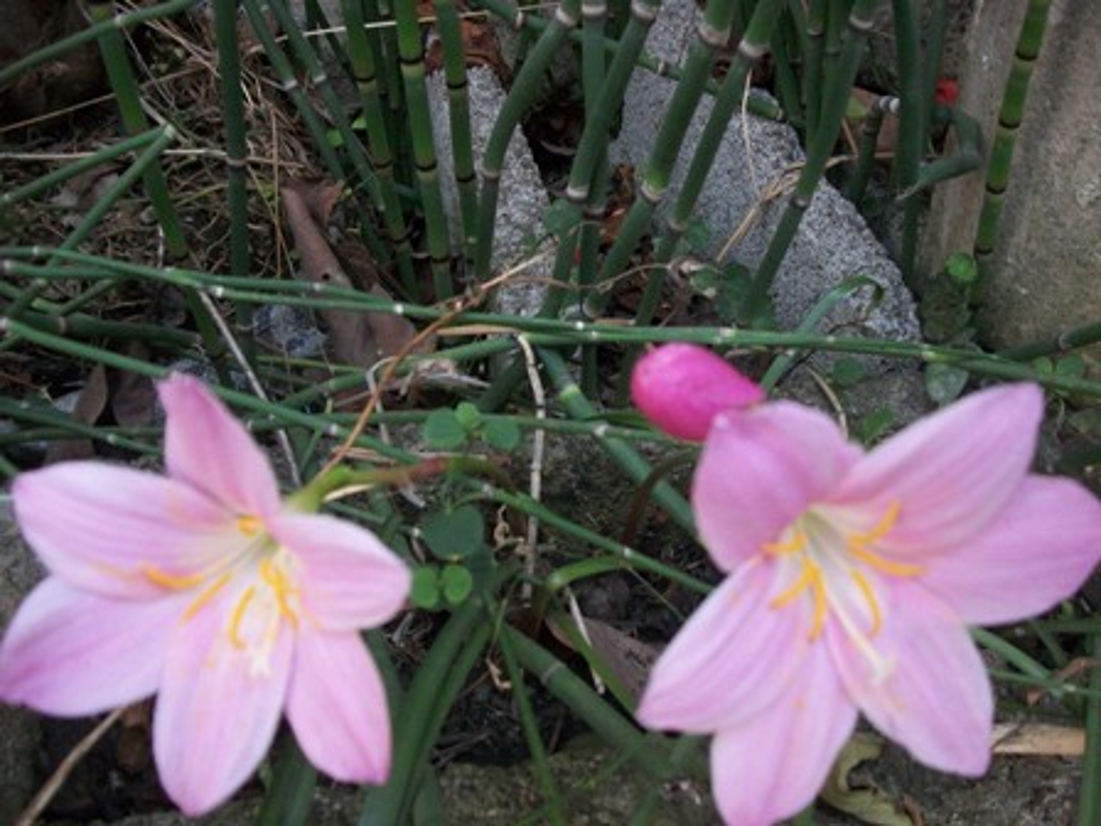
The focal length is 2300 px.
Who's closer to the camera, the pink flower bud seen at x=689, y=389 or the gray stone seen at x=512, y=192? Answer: Pretty sure it's the pink flower bud.
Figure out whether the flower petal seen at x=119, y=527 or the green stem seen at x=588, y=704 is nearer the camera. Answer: Pretty sure it's the flower petal.
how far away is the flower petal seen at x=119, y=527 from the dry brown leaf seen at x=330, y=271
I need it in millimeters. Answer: I'd say 336 mm.
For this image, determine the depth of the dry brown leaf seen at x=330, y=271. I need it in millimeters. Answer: About 755 mm from the camera.
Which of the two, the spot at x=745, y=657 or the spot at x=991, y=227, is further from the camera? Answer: The spot at x=991, y=227, by depth.
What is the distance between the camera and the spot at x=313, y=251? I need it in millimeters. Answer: Maybe 769 mm.
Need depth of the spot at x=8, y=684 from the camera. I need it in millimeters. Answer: That's 431 mm.
